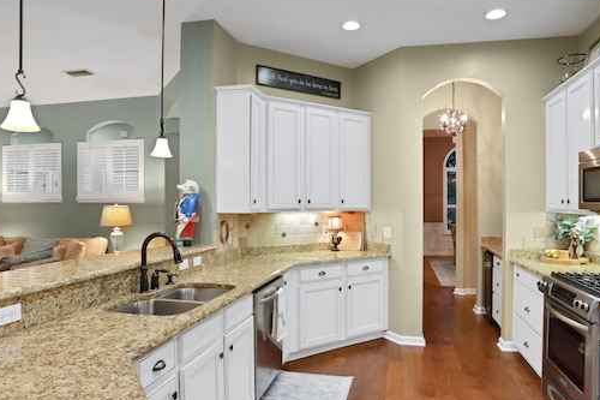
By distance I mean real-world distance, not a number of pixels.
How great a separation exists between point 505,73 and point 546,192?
48.0 inches

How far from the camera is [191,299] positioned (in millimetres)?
2677

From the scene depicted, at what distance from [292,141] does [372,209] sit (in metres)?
1.21

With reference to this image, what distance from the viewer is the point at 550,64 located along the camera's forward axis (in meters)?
3.74

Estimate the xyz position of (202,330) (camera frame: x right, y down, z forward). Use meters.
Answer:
(-0.50, 0.67, 2.05)

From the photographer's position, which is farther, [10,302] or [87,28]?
[87,28]

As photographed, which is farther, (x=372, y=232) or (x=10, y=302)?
(x=372, y=232)

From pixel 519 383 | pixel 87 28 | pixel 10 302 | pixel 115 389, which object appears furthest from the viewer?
pixel 87 28

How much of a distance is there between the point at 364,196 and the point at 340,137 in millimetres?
688

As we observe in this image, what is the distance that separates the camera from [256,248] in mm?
4016

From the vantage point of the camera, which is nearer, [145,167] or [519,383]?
[519,383]

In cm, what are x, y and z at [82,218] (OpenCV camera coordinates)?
(-372, 31, 686)

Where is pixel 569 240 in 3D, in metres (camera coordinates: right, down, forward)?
(2.50, 0.38, 3.60)

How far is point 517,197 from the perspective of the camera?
377 centimetres

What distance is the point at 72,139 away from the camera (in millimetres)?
6944

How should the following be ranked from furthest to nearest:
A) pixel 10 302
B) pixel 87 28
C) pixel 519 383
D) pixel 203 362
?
pixel 87 28, pixel 519 383, pixel 203 362, pixel 10 302

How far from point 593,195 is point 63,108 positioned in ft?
25.1

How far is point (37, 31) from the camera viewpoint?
3913mm

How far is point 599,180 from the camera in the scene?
8.46 feet

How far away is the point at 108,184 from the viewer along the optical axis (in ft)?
22.3

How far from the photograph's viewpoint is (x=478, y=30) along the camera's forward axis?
11.9 ft

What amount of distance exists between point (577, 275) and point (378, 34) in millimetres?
2617

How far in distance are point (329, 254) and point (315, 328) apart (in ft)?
2.49
